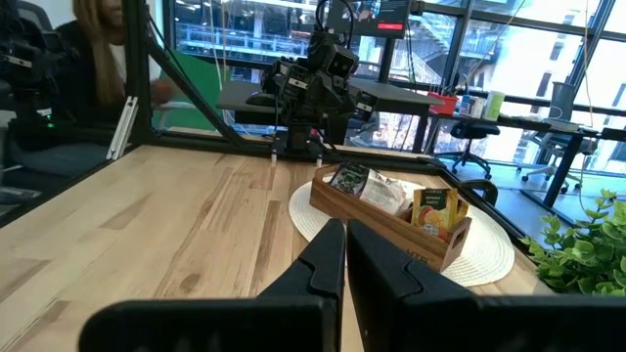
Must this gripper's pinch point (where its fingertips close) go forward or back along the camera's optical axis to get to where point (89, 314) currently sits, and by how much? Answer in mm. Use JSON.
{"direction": "forward", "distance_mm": 181}

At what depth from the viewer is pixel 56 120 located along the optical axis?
73.7cm

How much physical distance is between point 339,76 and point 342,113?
8.5cm

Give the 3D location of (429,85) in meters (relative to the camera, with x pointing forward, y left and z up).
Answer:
(3.546, -1.237, 1.019)

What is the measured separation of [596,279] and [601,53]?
4536 mm

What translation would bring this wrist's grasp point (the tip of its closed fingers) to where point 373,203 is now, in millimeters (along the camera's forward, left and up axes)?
(380, -72, -23)

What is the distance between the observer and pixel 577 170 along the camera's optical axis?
3.426 metres

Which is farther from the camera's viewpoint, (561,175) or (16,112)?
(561,175)

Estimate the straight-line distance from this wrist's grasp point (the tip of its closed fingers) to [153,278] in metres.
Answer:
0.317

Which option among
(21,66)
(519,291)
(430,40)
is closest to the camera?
(519,291)

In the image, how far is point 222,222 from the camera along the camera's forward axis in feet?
1.535

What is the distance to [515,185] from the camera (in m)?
3.391

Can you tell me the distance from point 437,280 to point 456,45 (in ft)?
13.161

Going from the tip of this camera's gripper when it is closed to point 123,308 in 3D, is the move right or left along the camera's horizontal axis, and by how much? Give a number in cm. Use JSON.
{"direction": "left", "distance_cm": 3.2}

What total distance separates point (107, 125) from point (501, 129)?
3.798 meters

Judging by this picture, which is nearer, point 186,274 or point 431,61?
point 186,274

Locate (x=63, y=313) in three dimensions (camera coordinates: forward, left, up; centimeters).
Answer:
(28.7, 23.4, -12.5)

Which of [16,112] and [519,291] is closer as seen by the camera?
[519,291]

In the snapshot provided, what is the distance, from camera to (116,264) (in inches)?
13.99

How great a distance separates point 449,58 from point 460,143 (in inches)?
37.85

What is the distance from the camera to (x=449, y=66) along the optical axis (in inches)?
140.59

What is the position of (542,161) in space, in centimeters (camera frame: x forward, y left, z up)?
(365.9, -258.9, 17.1)

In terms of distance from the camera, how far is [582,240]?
0.272m

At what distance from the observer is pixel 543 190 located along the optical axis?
330.7 centimetres

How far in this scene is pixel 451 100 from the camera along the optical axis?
7.687ft

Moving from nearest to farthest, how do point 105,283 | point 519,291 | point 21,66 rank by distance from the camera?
point 105,283, point 519,291, point 21,66

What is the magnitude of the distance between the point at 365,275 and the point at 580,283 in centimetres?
29.5
